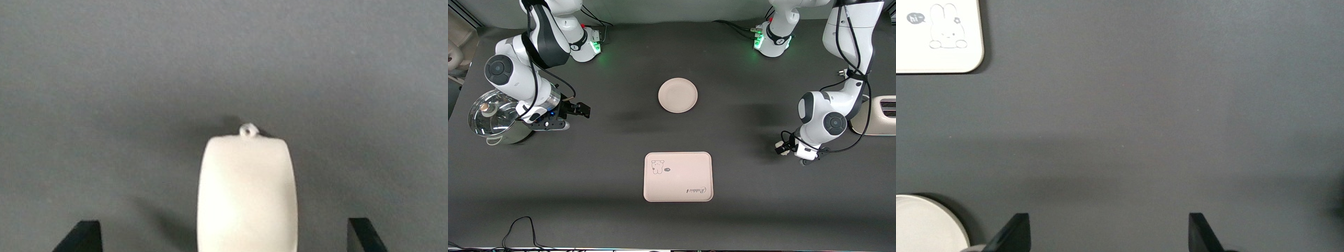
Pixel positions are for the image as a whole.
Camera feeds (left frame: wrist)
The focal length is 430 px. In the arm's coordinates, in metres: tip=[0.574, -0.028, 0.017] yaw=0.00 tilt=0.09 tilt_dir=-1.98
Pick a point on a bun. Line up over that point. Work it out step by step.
Bun: pixel (245, 216)
Where the gripper would land: (226, 247)
Offset right in the picture ≈ 0.009 m
Offset up in the picture ≈ 0.021 m
Picture right, in the arm's axes = (cos(yaw), sin(yaw)) = (cos(0.00), sin(0.00)) = (1.000, 0.000)
Picture up, in the arm's axes = (-sin(yaw), cos(yaw)) = (0.000, 1.000)
Move = offset right × picture right + offset up × picture up = 0.009 × (1.000, 0.000) + 0.021 × (0.000, 1.000) = (0.009, 0.021) m
New position = tip + move = (0.574, -0.028) + (0.009, 0.021) = (0.583, -0.007) m
Distance to move = √(0.009² + 0.021²) = 0.023 m
Lined up to begin with (within 0.02 m)? 0.023 ≥ 0.02, so no
